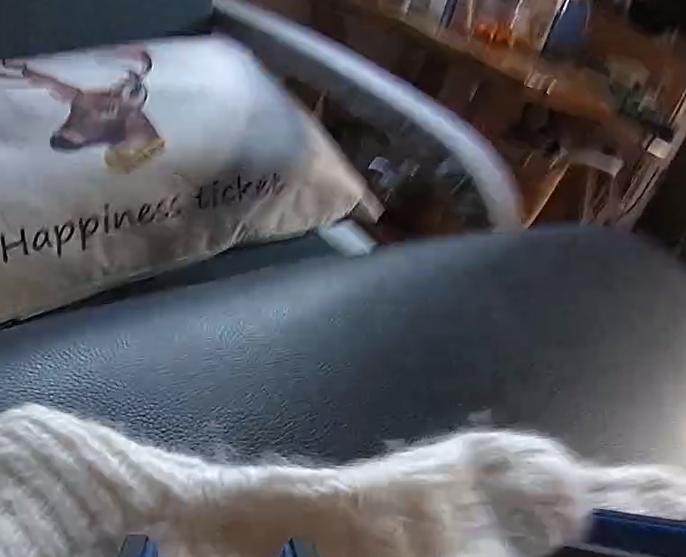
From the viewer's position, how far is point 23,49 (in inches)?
19.33

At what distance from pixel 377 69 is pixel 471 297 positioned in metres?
0.395

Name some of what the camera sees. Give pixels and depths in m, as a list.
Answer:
- shelf clutter [534,14]: 1.040 m

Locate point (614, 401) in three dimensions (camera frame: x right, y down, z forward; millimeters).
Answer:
(137, 52, 250)

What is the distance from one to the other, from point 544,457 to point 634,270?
0.947 feet

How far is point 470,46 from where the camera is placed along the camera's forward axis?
2.834ft

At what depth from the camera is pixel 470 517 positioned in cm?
14.5

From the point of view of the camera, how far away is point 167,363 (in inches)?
6.98

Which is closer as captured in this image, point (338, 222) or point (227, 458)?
point (227, 458)

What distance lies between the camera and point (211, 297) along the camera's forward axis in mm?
210

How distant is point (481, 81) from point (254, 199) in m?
0.561

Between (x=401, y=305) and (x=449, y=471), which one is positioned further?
(x=401, y=305)

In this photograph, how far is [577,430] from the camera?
22.2cm

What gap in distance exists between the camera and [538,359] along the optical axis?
25.1 centimetres

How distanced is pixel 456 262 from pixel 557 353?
70 mm

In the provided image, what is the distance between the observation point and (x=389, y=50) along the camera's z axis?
3.661 feet

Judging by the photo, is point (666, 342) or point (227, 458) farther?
point (666, 342)

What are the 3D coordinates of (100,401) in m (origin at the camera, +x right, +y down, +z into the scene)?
(-0.074, 0.036, 0.156)
